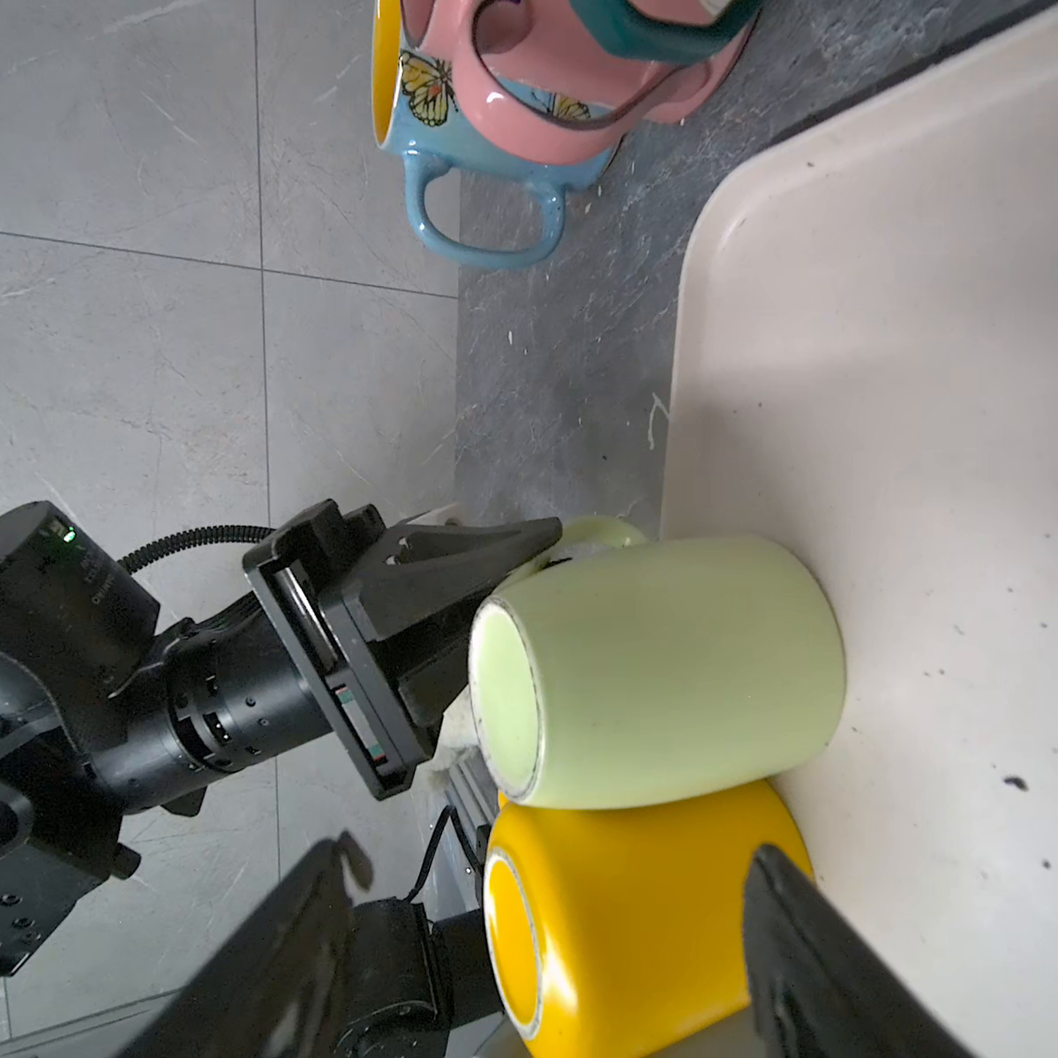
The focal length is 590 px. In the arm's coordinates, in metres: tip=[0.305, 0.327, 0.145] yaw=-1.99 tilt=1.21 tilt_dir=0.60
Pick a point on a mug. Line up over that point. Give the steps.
Mug: at (661, 669)
Spot straight below the gripper: (1014, 755)
Error right in the image: about -0.053 m
Error up in the image: about 0.017 m
Image right, in the arm's axes = (cos(yaw), sin(yaw)) = (cos(-1.99), sin(-1.99)) = (-0.407, -0.913)
Image up, in the arm's axes = (-sin(yaw), cos(yaw)) = (0.913, -0.407)
Move = error right * image right + error up * image up = -0.053 * (-0.407, -0.913) + 0.017 * (0.913, -0.407) = (0.037, 0.041) m
Target = tip + move = (0.305, 0.327) + (0.037, 0.041) = (0.342, 0.368) m
Length of the move = sqrt(0.037^2 + 0.041^2) = 0.055 m
Already lined up (within 0.02 m)? 0.055 >= 0.02, so no
